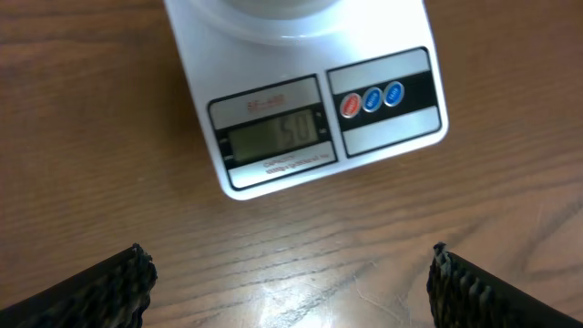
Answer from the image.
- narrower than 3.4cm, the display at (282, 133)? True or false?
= True.
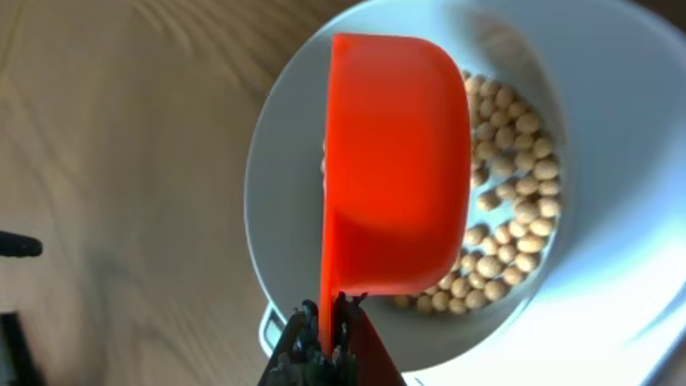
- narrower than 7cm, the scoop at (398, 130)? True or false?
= True.
